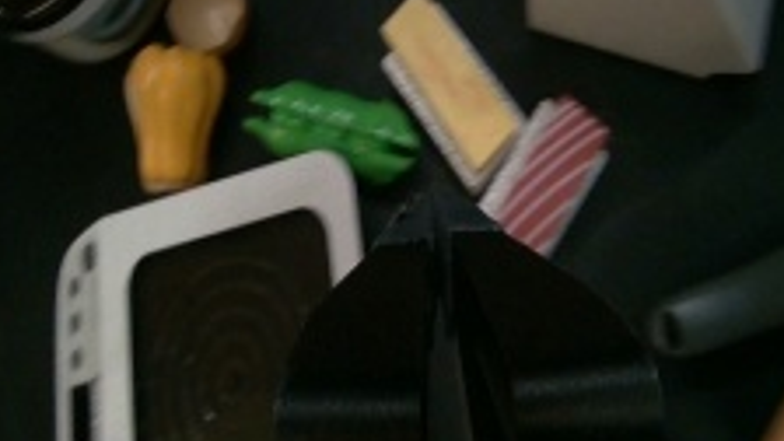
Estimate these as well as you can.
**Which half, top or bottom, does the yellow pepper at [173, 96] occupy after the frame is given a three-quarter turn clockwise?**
bottom

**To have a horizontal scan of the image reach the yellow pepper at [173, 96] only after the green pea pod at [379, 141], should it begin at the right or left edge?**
right

